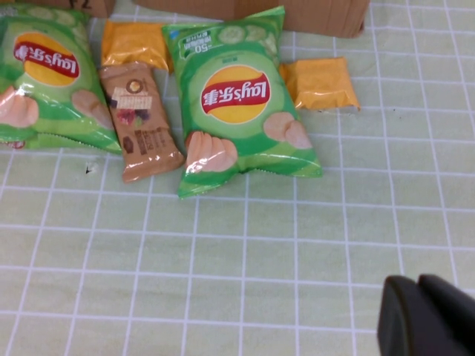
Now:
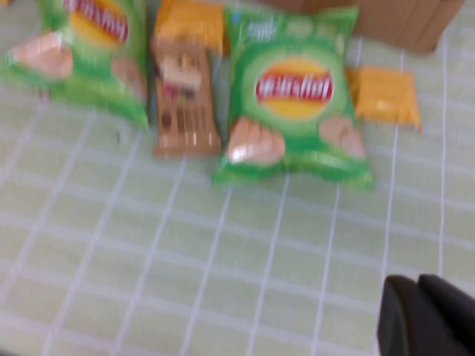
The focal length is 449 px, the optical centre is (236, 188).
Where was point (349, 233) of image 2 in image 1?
[310, 218]
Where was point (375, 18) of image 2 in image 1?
[302, 12]
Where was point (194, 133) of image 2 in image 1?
[155, 152]
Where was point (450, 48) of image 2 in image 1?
[377, 24]
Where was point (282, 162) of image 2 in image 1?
[237, 165]
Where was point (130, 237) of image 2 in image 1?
[115, 261]
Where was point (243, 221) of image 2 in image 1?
[214, 226]
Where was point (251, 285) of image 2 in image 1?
[232, 283]
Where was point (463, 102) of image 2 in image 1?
[396, 75]
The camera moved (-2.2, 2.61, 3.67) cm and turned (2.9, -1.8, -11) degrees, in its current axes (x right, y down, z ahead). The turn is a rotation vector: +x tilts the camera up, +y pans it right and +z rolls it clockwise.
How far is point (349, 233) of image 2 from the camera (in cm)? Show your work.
Match in image 1: (310, 218)
Lens distortion: small
With the camera's turn undone = (310, 218) rotated by (-2.9, 1.8, 11) degrees = (316, 256)
Shift in x = 316 − 349 = -33 px
Pixels from centre = 316 − 236 = 80 px
Depth = (focal length × move right − pixels from centre × move ahead) ÷ shift = (449 × (-2.2) − 80 × 3.67) ÷ (-33) = (-987.8 − 293.6) ÷ (-33) = -1281.4 ÷ (-33) = 38.8 cm
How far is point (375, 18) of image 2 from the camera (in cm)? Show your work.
Match in image 1: (302, 12)
Lens distortion: small
With the camera's turn undone = (302, 12) rotated by (-2.9, 1.8, 11) degrees = (345, 53)
Shift in y = 53 − 18 = 35 px
Pixels from centre = 53 − 188 = -135 px
Depth = (focal length × move down − pixels from centre × move ahead) ÷ shift = (449 × 2.61 − (-135) × 3.67) ÷ 35 = (1171.89 − (-495.45)) ÷ 35 = 1667.34 ÷ 35 = 47.6 cm
